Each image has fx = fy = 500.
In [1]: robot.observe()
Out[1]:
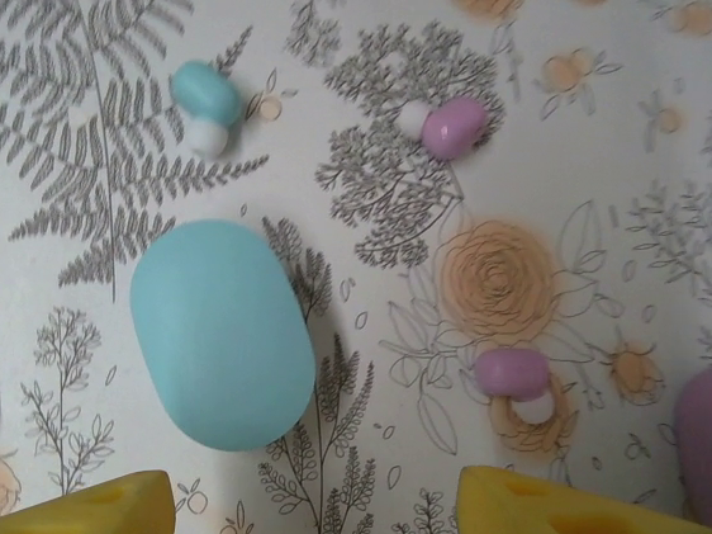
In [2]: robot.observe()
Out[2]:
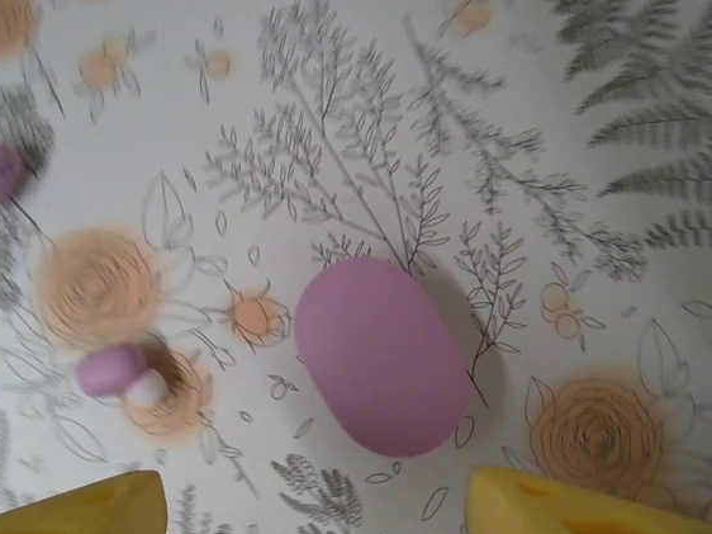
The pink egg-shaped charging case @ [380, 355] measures 40 millimetres across.
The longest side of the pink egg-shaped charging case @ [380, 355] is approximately 58 millimetres.
